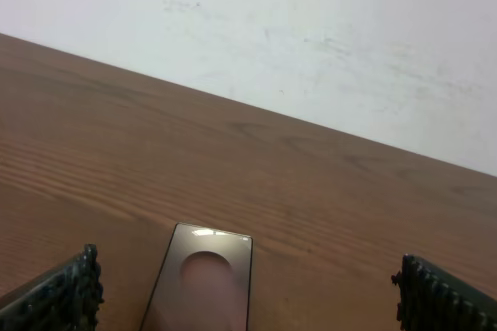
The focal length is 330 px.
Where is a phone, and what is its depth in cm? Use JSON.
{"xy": [199, 301], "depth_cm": 26.0}
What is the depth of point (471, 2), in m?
0.516
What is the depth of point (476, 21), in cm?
53.0
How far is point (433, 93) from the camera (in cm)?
59.4
